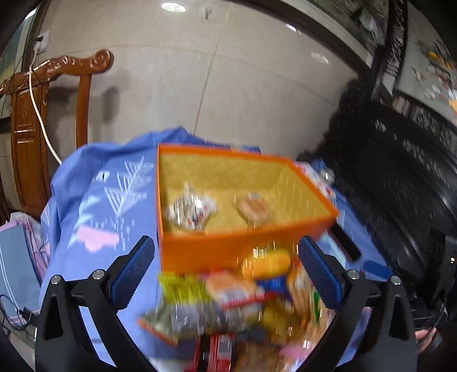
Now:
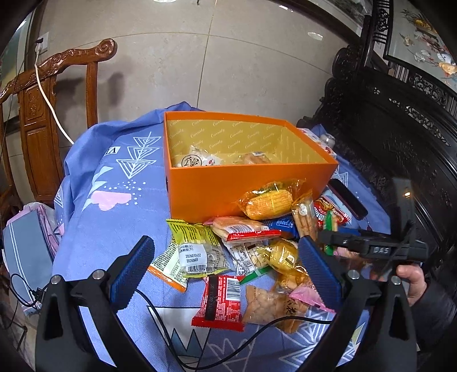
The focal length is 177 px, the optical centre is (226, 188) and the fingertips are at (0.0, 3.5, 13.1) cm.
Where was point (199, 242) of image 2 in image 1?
[191, 301]
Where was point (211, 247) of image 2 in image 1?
[204, 307]
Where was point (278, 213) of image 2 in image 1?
[274, 274]
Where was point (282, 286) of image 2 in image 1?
[272, 342]
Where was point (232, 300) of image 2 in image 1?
[223, 359]
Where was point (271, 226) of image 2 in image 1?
[265, 286]
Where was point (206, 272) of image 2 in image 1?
[198, 332]
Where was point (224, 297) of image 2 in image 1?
[216, 356]
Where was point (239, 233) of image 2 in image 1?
[232, 302]
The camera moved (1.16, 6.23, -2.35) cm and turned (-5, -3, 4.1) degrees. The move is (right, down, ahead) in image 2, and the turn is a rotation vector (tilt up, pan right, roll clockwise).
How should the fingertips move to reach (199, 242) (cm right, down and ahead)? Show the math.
Same point in image 1: (191, 301)
Lens distortion: too large to triangulate
Estimated depth: about 23.0 cm
Right of the camera: about -3.6 cm
Down from the camera: about 7.2 cm
From the fingertips = (right, down, depth) - fingertips = (-3.6, 7.2, 23.0) - (0.0, 3.5, 13.1) = (-3.6, 3.7, 9.9) cm
Is that point where the fingertips would close? no
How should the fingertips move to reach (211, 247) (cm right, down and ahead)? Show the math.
Same point in image 1: (204, 307)
Lens distortion: too large to triangulate
Estimated depth: about 23.6 cm
Right of the camera: about -2.0 cm
Down from the camera: about 8.1 cm
From the fingertips = (right, down, depth) - fingertips = (-2.0, 8.1, 23.6) - (0.0, 3.5, 13.1) = (-2.0, 4.6, 10.5) cm
Is that point where the fingertips would close? no
